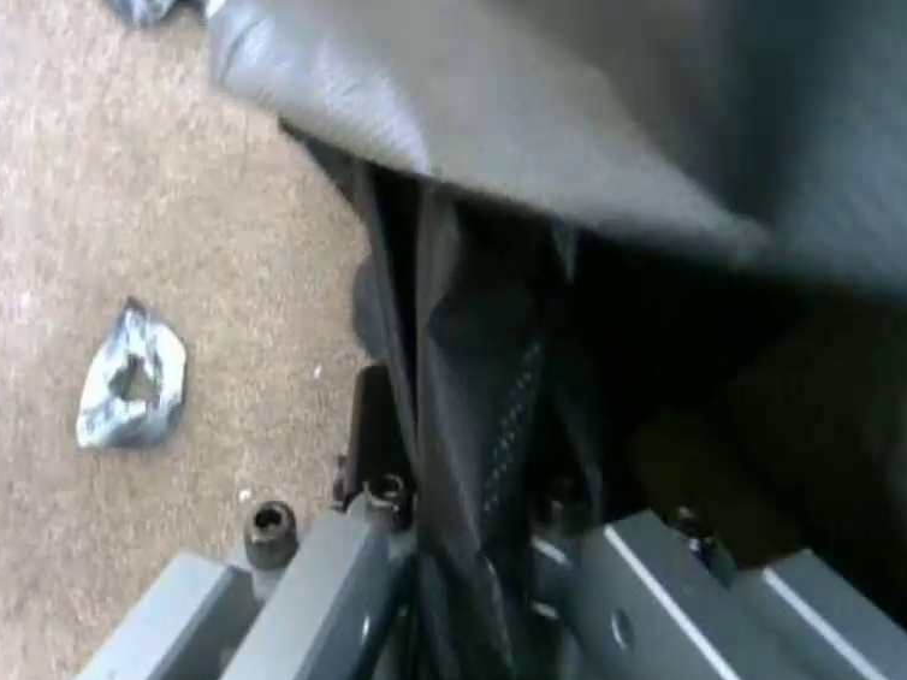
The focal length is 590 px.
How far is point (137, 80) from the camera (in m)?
0.34
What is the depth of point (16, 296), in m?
0.31
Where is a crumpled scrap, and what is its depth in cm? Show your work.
Pixel: (134, 378)
Opposite edges: (88, 368), (184, 391)
Apparent size = sqrt((184 - 88)^2 + (391 - 368)^2) = 99 px
Actual size: about 5.0 cm
Depth = focal length * actual size / apparent size = 590 * 5.0 / 99 = 29.8 cm
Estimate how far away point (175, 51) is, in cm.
35.3
